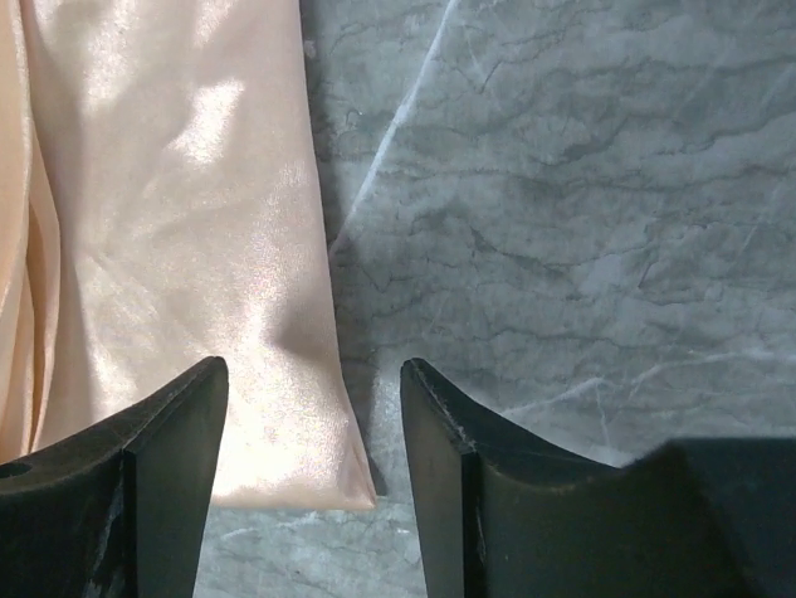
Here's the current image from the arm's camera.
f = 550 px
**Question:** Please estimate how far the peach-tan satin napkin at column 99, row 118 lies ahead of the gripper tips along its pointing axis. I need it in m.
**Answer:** It's 0.091 metres.

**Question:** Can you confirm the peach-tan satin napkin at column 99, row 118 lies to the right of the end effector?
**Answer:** no

